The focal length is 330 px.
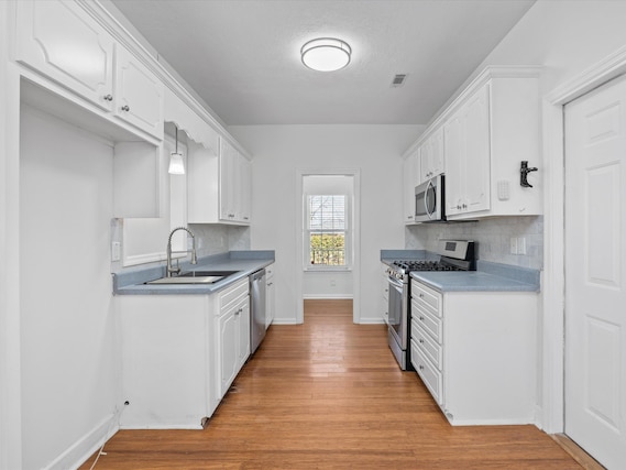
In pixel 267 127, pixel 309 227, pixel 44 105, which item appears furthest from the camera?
pixel 309 227

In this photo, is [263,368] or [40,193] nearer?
[40,193]

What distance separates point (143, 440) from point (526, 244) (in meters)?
2.73

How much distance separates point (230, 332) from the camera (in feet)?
8.44

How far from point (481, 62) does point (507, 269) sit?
1.81 meters

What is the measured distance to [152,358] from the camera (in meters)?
2.16

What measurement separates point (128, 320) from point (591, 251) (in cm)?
275

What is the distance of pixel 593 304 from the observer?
176 cm

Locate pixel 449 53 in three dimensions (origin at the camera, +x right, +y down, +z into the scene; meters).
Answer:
(1.14, -1.51, 2.73)

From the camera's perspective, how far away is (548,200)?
200cm

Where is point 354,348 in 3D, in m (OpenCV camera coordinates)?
(0.46, 1.22, 3.59)

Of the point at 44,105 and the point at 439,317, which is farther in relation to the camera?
the point at 439,317

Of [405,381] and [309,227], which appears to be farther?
[309,227]

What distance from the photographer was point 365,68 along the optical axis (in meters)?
3.01

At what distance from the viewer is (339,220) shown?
21.1 ft

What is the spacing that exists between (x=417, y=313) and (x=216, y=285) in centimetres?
163

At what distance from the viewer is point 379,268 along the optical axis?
4.53m

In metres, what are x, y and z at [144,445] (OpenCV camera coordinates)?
(-0.98, 1.23, 2.00)

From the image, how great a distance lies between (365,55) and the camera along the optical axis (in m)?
2.78

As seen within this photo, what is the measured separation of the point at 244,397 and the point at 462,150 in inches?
98.7

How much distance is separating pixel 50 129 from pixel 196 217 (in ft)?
5.32

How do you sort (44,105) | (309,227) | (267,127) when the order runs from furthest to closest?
(309,227)
(267,127)
(44,105)

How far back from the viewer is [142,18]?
233 cm
